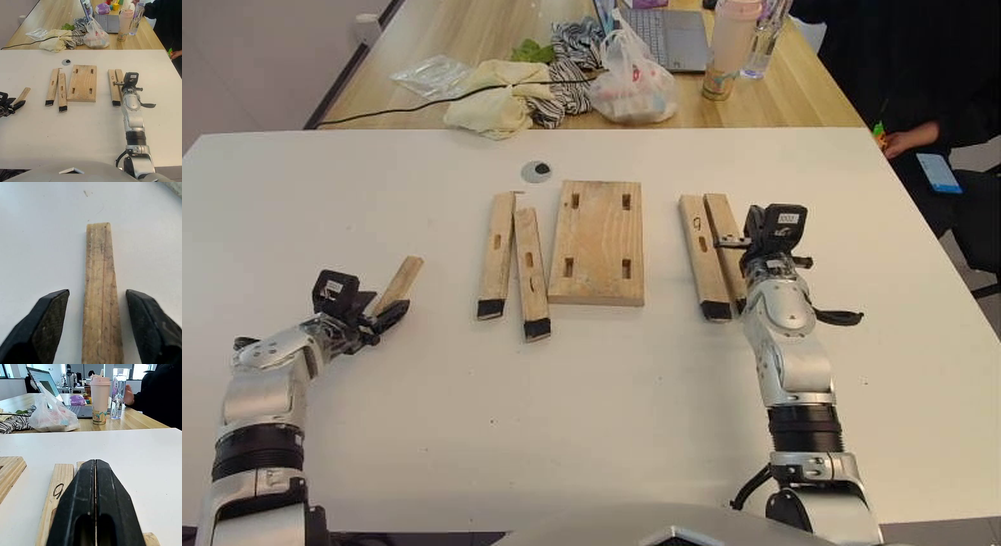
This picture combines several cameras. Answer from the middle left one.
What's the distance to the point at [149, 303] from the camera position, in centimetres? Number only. 6.5
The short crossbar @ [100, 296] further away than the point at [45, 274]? No
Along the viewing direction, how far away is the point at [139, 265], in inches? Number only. 4.5
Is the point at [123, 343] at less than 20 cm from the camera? Yes
